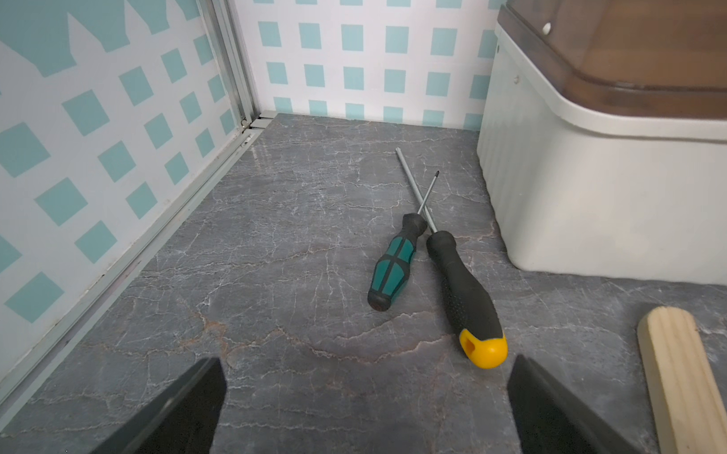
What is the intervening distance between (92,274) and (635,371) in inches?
17.71

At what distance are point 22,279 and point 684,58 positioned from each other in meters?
0.438

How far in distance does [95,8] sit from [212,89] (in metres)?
0.162

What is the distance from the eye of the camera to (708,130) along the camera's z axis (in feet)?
0.413

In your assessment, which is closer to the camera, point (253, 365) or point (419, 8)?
point (253, 365)

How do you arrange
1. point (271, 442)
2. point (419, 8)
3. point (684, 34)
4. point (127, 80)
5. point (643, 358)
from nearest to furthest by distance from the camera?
point (684, 34), point (271, 442), point (643, 358), point (127, 80), point (419, 8)

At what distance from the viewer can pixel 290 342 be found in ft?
0.681

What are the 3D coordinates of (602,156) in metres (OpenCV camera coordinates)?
(0.118, -0.033, 0.146)

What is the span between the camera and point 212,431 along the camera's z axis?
97 millimetres

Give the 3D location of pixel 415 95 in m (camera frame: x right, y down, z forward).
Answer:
(0.074, -0.174, 0.412)

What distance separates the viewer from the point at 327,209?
0.964ft

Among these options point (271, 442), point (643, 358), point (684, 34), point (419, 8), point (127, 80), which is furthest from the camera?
point (419, 8)

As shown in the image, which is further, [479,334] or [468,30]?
[468,30]

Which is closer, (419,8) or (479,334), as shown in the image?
(479,334)

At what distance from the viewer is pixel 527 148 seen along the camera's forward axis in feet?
0.659

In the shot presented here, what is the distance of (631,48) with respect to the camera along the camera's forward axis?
12.3 cm

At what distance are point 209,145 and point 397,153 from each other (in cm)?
27.7

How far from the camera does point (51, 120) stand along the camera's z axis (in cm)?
24.3

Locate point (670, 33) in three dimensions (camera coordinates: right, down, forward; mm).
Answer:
(122, -73, 114)

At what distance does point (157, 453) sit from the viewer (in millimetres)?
71

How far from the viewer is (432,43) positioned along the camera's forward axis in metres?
0.366

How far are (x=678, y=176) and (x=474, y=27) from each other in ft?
0.930

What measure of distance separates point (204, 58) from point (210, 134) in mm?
94
